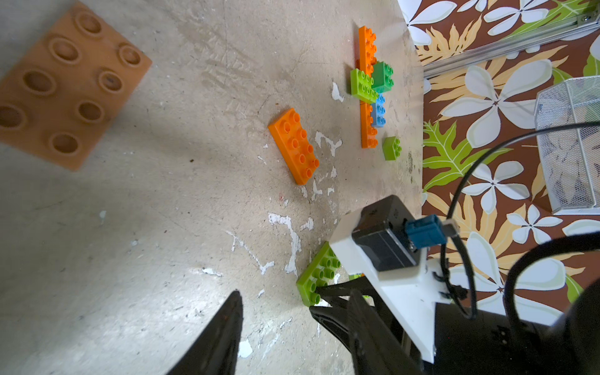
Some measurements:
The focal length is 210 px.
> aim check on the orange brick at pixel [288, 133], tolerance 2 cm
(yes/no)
No.
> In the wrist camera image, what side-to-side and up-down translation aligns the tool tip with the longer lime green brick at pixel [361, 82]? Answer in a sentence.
Slide 8.8 cm to the right and 7.5 cm up.
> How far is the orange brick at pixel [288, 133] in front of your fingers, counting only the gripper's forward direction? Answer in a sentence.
The orange brick at pixel [288, 133] is 12.7 cm ahead.
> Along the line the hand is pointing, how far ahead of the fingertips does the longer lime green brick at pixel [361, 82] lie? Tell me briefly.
25.3 cm from the fingertips.
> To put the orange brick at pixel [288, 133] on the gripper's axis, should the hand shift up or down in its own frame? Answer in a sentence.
For pointing at the orange brick at pixel [288, 133], the required vertical shift in the gripper's frame is up.
